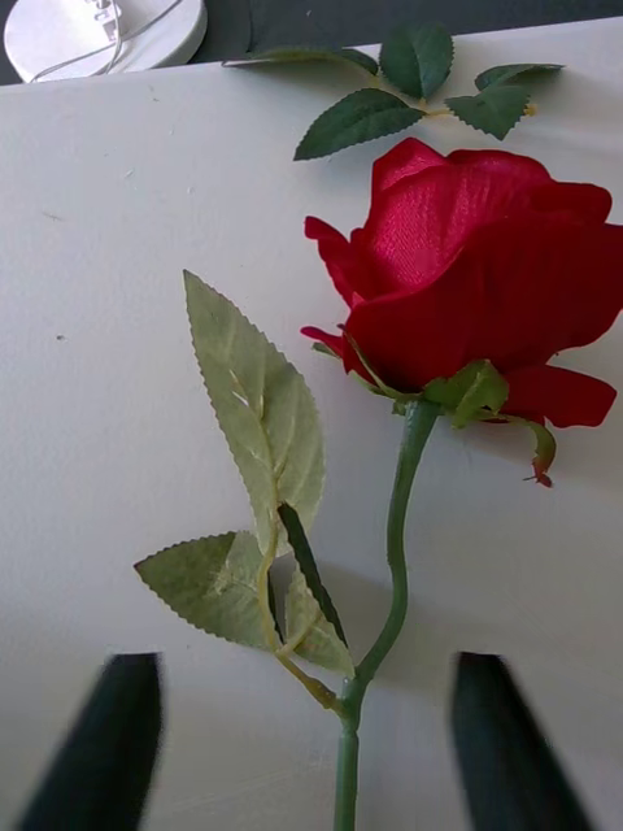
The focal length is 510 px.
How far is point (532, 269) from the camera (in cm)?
10.8
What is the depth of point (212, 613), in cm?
15.8
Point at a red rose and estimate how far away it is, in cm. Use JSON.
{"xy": [412, 307], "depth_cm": 11.3}
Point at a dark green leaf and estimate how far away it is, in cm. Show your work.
Position in the image: (509, 73)
Endpoints: (476, 80), (561, 65)
Size in the image = sqrt((561 - 476)^2 + (80 - 65)^2) = 86 px
Real size ≈ 3.8 cm
Depth = focal length * real size / size in the image = 510 * 3.8 / 86 = 22.5 cm
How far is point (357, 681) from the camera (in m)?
0.146
